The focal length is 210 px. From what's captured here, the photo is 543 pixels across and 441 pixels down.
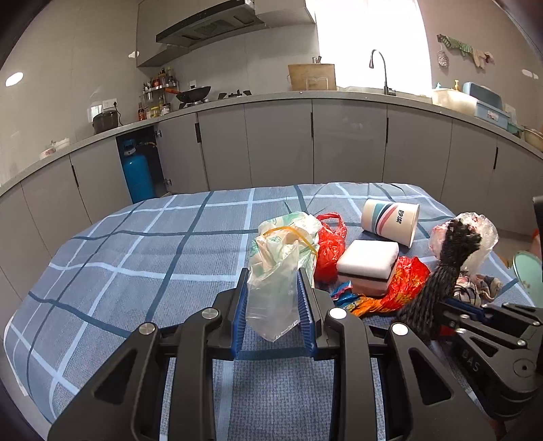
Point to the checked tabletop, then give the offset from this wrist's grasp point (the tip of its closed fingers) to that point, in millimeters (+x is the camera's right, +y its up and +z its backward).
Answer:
(143, 258), offset (-212, -23, -164)

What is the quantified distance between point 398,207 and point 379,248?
0.107 m

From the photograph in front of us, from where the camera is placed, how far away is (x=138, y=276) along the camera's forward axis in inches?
10.14

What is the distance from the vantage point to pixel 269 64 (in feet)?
4.634

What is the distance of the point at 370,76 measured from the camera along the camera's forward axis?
119.7 centimetres

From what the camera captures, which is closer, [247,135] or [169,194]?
[247,135]

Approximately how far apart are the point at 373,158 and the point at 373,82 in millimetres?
766

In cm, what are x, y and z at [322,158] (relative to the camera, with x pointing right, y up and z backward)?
(30.0, 38.0, -117.9)

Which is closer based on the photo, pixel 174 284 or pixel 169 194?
pixel 174 284

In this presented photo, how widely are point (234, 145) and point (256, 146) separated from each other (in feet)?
0.521

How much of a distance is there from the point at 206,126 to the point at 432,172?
150.2cm

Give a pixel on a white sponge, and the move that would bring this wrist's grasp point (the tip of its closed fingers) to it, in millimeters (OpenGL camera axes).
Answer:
(368, 263), offset (94, -4, -55)

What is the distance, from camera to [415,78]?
105.1 cm

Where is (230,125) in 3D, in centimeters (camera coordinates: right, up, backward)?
(-27.5, 64.3, -126.2)

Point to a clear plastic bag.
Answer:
(277,268)

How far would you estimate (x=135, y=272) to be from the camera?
264 millimetres

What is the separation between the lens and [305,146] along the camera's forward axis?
1176 millimetres

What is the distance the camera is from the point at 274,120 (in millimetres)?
1153

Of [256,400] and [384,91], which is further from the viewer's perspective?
[384,91]

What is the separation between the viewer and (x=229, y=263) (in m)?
0.281
